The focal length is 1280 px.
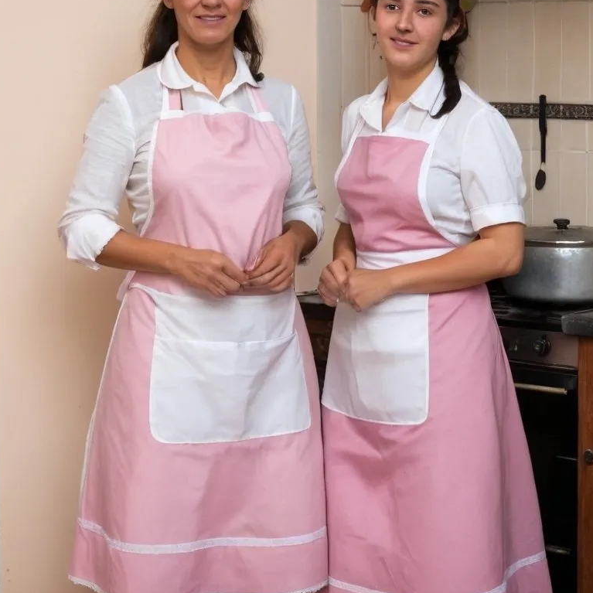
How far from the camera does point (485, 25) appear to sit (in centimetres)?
324

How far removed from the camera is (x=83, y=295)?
2.97 metres

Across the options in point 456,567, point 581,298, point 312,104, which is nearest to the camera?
point 456,567

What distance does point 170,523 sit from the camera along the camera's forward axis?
89.2 inches

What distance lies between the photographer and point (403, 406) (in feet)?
7.42

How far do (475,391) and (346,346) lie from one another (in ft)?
0.85

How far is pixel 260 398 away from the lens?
7.70 ft

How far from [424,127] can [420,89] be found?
7 centimetres

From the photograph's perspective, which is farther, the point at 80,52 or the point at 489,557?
the point at 80,52

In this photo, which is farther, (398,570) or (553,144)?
(553,144)

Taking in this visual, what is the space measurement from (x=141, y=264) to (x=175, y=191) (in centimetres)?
14

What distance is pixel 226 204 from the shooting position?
230cm

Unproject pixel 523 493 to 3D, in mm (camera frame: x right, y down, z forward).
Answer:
(425, 368, 2404)

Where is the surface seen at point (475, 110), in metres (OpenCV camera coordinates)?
(0.31, -0.33, 2.24)

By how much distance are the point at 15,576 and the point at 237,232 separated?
112 centimetres

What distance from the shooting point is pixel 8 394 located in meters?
2.89

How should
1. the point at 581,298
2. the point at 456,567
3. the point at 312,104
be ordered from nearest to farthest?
the point at 456,567
the point at 581,298
the point at 312,104

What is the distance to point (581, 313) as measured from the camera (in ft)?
8.62

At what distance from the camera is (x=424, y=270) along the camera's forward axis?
2.23 metres

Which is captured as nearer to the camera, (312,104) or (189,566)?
(189,566)

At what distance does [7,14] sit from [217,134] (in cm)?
76

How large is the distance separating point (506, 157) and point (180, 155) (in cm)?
57

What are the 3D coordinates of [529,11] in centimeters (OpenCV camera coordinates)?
(58, -70, 315)
